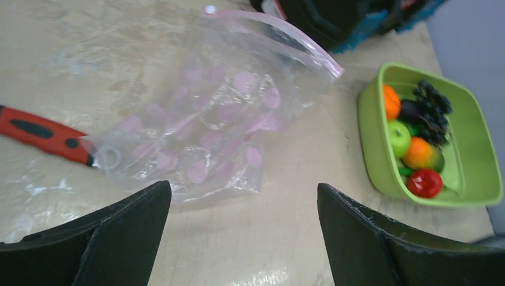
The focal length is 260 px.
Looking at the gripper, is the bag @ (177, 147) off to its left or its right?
To bring the tool in line with the bag @ (177, 147), nudge it left.
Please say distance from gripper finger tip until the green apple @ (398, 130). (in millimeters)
The gap between the jaw tips and the green apple @ (398, 130) is about 416 millimeters.
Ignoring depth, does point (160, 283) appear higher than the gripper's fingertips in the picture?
No.
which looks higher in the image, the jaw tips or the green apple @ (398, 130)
In the image, the green apple @ (398, 130) appears higher than the jaw tips.
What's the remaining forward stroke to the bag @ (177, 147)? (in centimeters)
To be level with the bag @ (177, 147), the gripper must still advance 10.6 centimeters.
